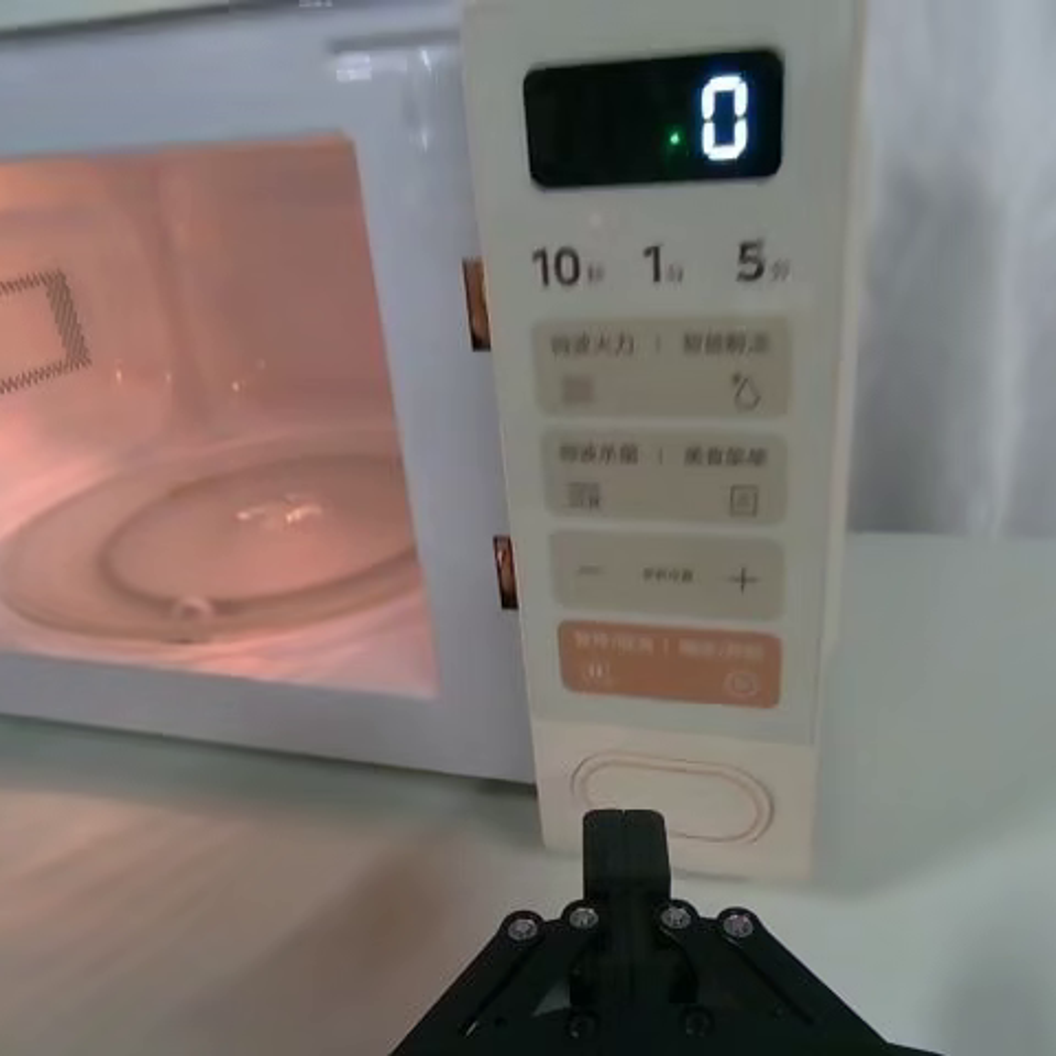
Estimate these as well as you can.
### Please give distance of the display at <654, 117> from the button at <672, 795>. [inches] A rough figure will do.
7 in

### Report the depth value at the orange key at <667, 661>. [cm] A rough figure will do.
23 cm

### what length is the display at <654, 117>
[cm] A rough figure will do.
5 cm

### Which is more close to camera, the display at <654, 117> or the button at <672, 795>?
the display

